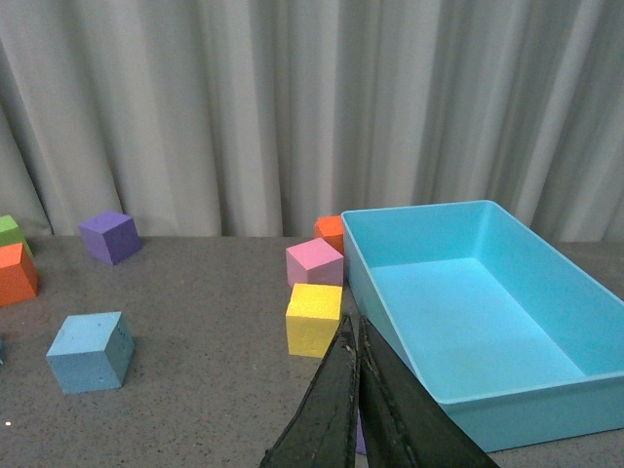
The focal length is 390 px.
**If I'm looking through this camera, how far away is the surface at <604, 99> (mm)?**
~604 millimetres

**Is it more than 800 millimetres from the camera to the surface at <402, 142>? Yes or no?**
no

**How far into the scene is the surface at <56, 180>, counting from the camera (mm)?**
~638 millimetres

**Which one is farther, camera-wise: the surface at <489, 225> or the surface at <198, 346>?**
the surface at <489, 225>

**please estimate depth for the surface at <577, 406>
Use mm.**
~330 millimetres

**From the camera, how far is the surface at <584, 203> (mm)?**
~656 millimetres

